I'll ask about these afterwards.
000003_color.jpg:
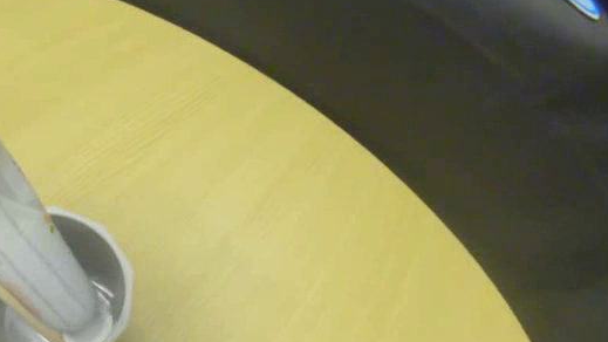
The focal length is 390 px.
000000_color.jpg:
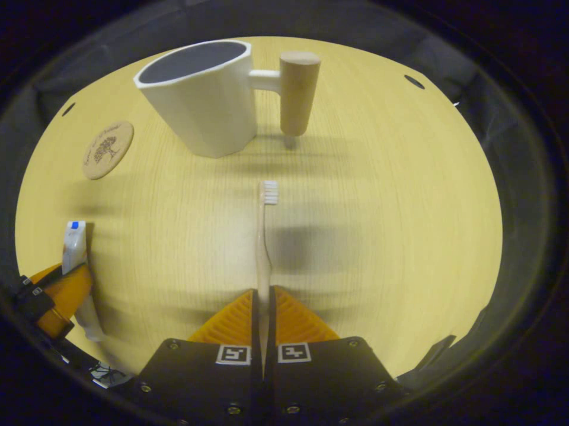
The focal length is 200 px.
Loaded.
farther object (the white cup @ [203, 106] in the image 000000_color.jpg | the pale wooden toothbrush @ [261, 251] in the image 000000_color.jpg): The pale wooden toothbrush.
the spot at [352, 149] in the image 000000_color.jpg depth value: 18.8 centimeters.
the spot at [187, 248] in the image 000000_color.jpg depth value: 14.8 centimeters.
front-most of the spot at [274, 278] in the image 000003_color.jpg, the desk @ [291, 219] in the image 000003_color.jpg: The spot at [274, 278] in the image 000003_color.jpg.
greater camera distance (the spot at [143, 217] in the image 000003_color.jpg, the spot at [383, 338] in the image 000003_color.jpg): The spot at [383, 338] in the image 000003_color.jpg.
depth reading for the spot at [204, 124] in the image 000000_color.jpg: 11.4 centimeters.
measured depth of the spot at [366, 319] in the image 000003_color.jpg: 32.8 centimeters.
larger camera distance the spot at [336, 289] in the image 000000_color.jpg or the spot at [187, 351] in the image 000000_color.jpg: The spot at [336, 289] in the image 000000_color.jpg.
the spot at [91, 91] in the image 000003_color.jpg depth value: 33.5 centimeters.
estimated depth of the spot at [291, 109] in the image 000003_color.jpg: 46.5 centimeters.
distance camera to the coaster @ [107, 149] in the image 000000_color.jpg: 15.6 centimeters.
